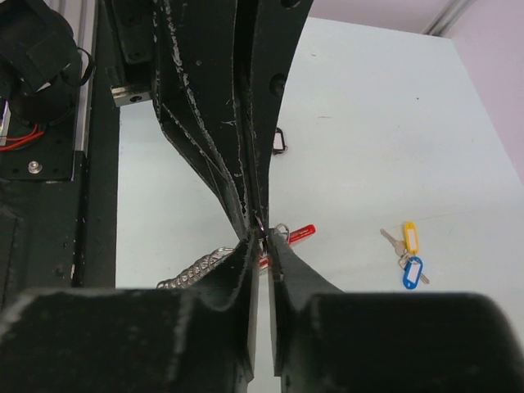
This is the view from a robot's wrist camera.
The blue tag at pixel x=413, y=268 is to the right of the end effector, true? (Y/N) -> Y
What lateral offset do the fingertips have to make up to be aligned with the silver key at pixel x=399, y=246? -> right by 197 mm
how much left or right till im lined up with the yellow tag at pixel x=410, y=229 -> right by 216 mm
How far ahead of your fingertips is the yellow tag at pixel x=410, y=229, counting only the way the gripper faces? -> 181 mm
